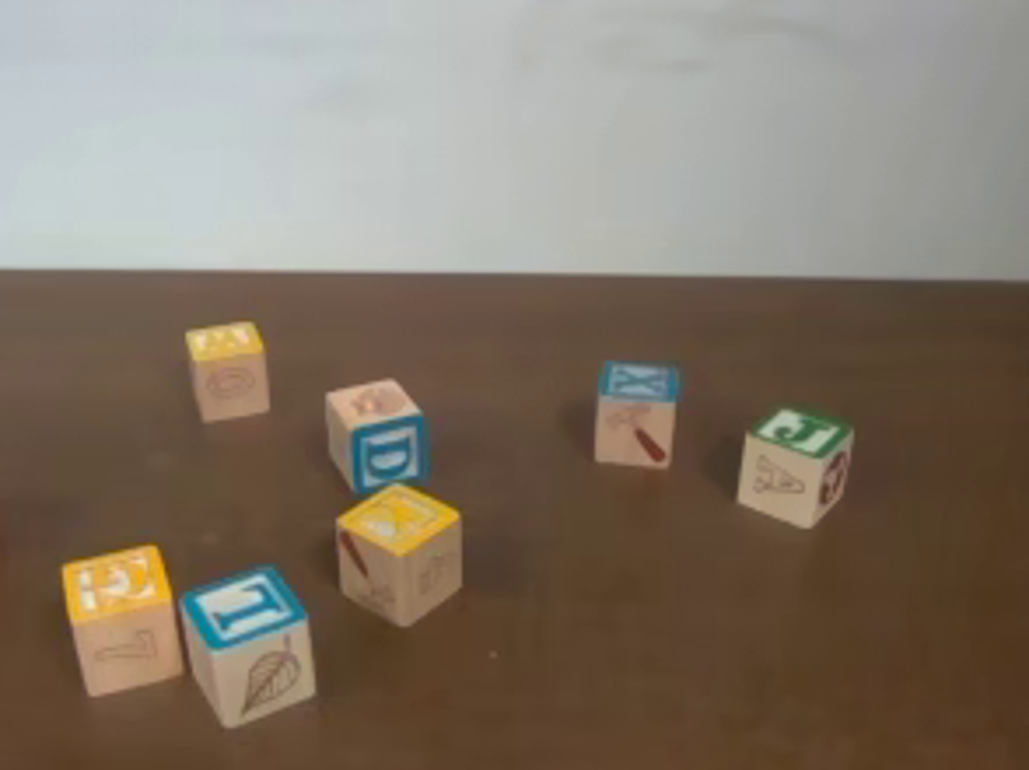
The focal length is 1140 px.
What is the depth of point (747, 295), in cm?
60.1
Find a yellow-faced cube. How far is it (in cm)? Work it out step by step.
Position in the image: (393, 530)
Edges: (399, 488), (399, 624)
Apparent size = 624 - 488 = 136 px
True size ≈ 4.5 cm
Distance from the camera = focal length · true size / apparent size = 1140 · 4.5 / 136 = 37.7 cm
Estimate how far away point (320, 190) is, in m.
0.618
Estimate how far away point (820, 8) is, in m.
0.555
